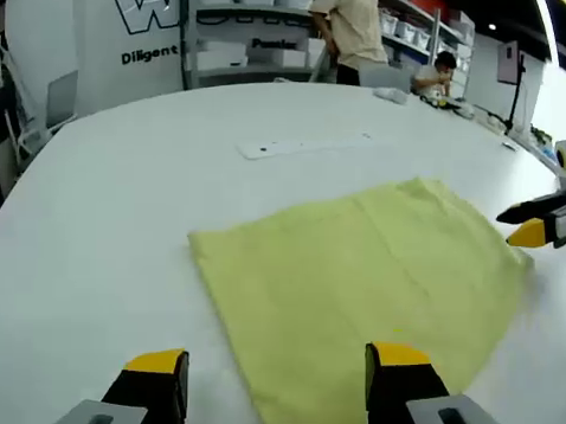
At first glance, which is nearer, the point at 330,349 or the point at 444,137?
the point at 330,349

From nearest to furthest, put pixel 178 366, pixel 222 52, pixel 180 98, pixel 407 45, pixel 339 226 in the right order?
1. pixel 178 366
2. pixel 339 226
3. pixel 180 98
4. pixel 222 52
5. pixel 407 45

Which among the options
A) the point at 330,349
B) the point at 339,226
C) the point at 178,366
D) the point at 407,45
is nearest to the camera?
the point at 178,366

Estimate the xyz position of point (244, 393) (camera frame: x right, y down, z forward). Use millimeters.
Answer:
(-21, 104, 116)

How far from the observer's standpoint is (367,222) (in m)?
0.243

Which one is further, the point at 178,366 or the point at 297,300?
the point at 297,300

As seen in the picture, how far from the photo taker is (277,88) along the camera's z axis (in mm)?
792

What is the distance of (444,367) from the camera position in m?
0.126

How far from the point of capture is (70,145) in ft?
1.341

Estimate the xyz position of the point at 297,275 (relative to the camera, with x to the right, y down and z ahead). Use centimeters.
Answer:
(1.1, 4.7, 18.5)

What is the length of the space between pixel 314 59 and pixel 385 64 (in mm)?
1088

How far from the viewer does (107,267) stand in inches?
6.89

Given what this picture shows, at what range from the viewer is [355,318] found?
0.520ft

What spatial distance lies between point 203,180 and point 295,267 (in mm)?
163

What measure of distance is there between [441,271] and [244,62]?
2.241 meters

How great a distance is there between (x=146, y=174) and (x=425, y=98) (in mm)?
1402

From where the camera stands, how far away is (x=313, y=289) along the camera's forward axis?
176 mm

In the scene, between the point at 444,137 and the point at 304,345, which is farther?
the point at 444,137

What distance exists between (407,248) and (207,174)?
9.46 inches

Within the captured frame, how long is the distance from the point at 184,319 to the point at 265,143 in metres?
0.296

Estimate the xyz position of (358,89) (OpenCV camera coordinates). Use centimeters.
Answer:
(33.7, -54.8, 99.1)

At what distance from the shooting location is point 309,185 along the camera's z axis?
294mm

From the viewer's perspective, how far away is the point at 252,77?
7.307 feet
